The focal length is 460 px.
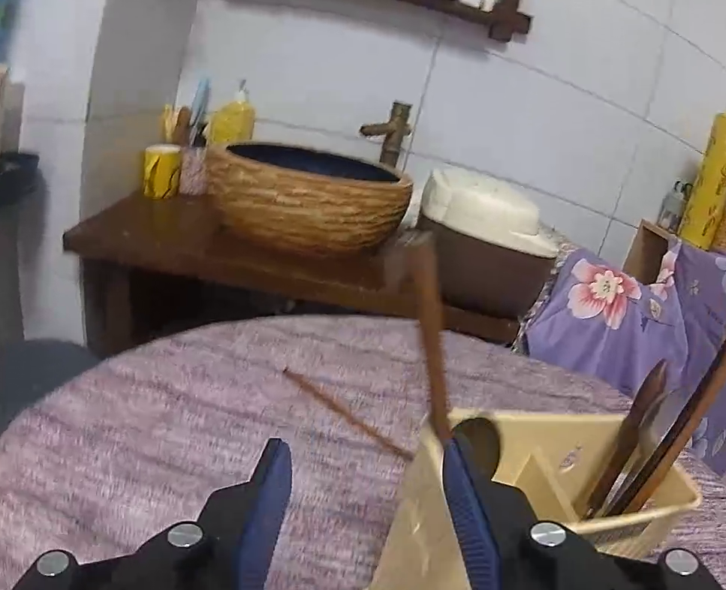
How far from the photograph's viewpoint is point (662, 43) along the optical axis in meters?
0.921

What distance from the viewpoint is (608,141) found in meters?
1.046

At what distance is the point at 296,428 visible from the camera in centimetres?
38.3

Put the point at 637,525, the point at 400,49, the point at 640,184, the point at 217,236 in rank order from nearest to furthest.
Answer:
the point at 637,525, the point at 217,236, the point at 400,49, the point at 640,184

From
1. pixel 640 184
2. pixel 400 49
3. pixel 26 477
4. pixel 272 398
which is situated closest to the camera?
pixel 26 477

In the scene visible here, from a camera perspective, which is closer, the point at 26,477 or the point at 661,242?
the point at 26,477

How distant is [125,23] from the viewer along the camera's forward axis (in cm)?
65.1

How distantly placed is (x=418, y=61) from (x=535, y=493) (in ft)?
3.336

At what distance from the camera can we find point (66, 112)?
63.4cm

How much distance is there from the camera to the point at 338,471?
0.348m

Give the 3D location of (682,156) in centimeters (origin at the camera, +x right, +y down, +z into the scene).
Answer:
(91.2, -41.8, 104.8)

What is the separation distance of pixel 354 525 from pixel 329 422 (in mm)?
114

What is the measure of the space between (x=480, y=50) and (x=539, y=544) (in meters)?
1.127

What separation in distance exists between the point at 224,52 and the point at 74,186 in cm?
50.7

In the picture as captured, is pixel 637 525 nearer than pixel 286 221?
Yes

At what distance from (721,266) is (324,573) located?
1.013m

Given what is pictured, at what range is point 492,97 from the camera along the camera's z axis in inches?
39.96

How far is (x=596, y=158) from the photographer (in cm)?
106.7

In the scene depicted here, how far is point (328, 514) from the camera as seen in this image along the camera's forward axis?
0.305m

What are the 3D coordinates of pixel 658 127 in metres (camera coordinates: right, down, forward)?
(0.809, -0.480, 1.021)

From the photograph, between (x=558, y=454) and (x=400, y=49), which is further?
(x=400, y=49)

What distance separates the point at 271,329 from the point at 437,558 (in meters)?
0.395

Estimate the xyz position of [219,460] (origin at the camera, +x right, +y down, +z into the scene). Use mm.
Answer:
(-111, 126, 327)
